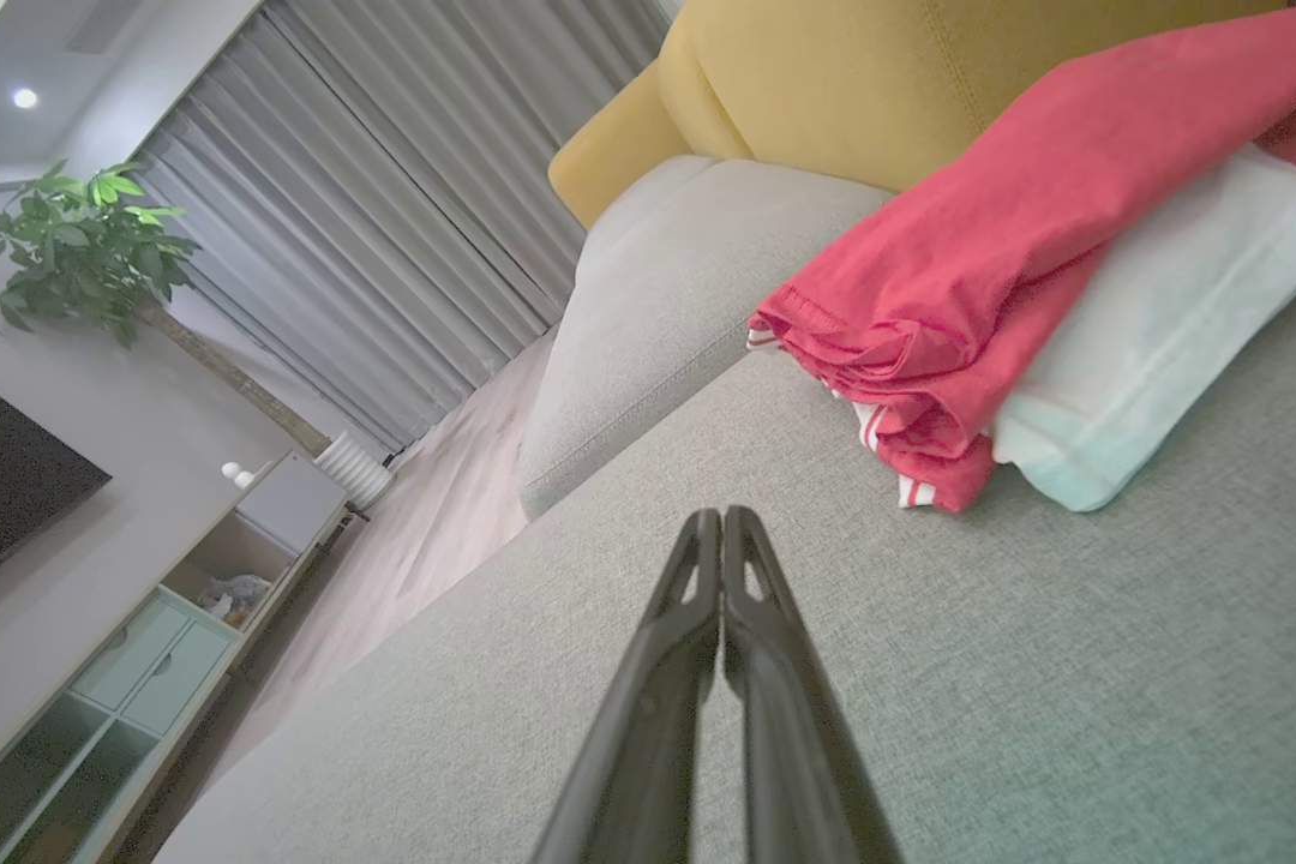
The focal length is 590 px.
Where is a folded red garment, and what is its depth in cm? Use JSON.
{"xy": [1026, 228], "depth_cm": 18.8}
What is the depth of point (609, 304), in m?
0.88
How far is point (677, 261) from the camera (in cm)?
81.1
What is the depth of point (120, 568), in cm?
215.0
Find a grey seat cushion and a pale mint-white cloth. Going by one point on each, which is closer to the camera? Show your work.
Grey seat cushion: at (475, 681), depth ~ 31.0 cm
Pale mint-white cloth: at (1146, 348), depth ~ 17.5 cm
Comparison: 17.5 < 31.0
Closer to the camera: pale mint-white cloth
